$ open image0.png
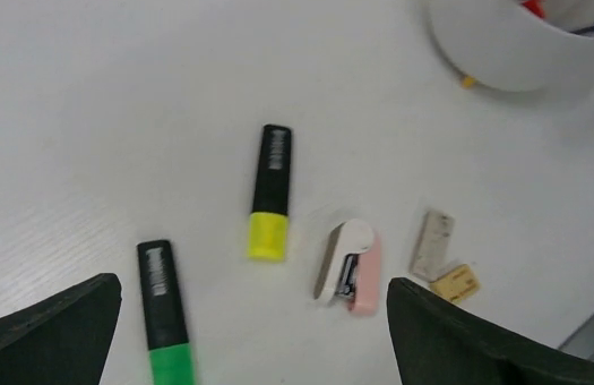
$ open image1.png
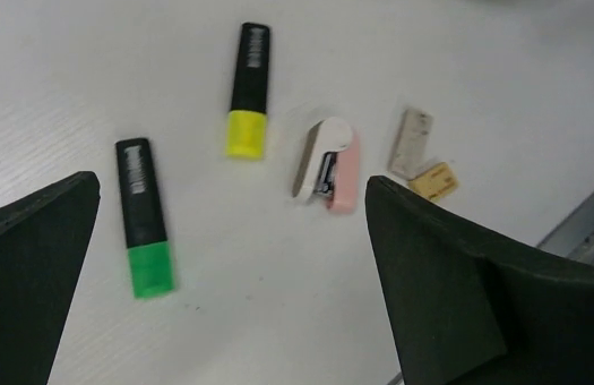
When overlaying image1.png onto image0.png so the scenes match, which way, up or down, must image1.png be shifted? Down.
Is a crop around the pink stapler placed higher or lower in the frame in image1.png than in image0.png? Higher.
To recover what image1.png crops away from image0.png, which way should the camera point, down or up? Up.
